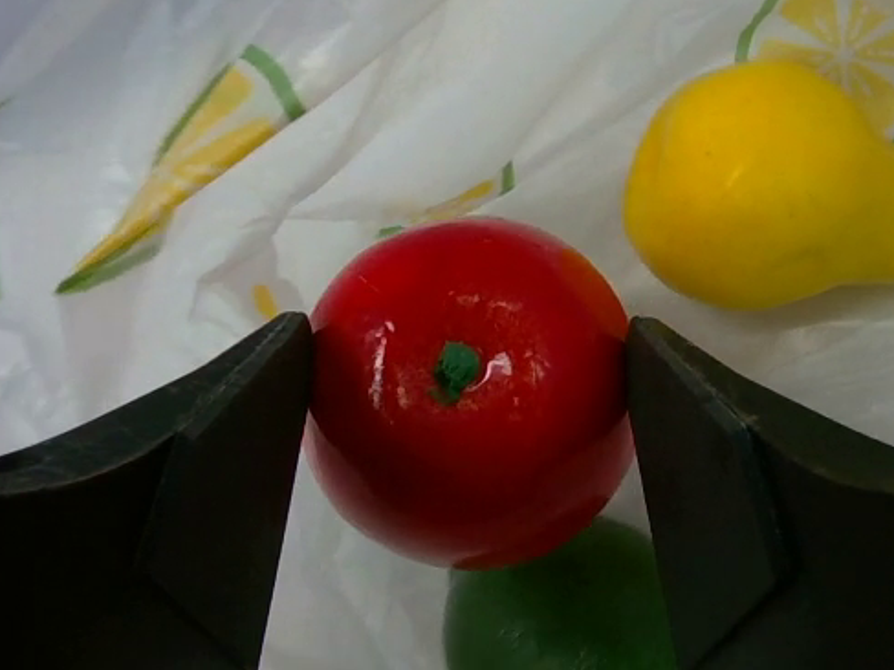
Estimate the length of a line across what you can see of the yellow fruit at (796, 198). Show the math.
Real size: about 5.9 cm
Opposite edges: (771, 60), (814, 294)
Size in the image = sqrt((814 - 771)^2 + (294 - 60)^2) = 238 px
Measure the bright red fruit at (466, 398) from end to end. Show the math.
Real size: about 6.8 cm
Opposite edges: (457, 222), (476, 568)
Size in the image = sqrt((476 - 457)^2 + (568 - 222)^2) = 347 px
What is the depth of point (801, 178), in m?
0.158
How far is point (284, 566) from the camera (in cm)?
27.6
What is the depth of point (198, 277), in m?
0.342
